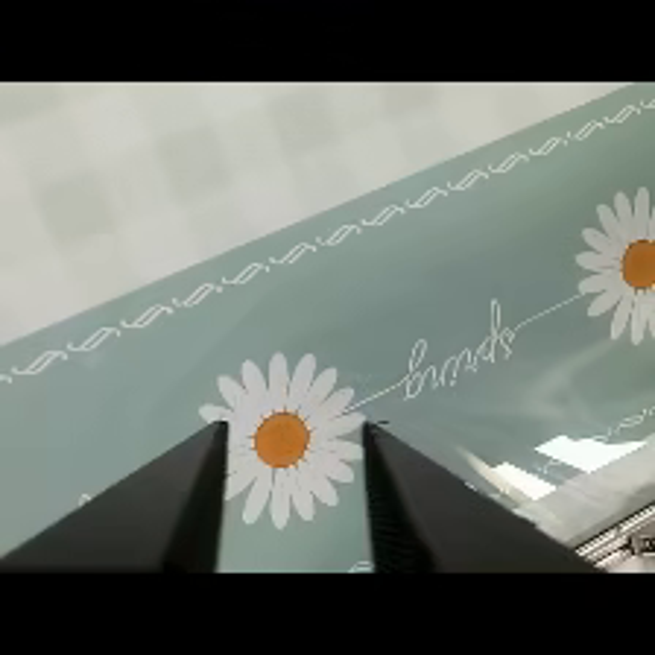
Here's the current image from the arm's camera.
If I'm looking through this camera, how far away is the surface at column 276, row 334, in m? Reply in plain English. Looking through the camera, the surface at column 276, row 334 is about 0.459 metres away.
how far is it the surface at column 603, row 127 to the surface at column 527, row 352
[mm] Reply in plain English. The distance from the surface at column 603, row 127 to the surface at column 527, row 352 is 176 millimetres.
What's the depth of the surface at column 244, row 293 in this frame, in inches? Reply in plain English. From where the picture was taken, the surface at column 244, row 293 is about 17.8 inches away.
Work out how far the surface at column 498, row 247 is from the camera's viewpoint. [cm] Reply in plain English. The surface at column 498, row 247 is at a depth of 50.0 centimetres.
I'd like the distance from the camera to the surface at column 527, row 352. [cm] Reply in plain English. In this image, the depth of the surface at column 527, row 352 is roughly 51.3 centimetres.
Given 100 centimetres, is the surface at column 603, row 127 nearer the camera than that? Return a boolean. true
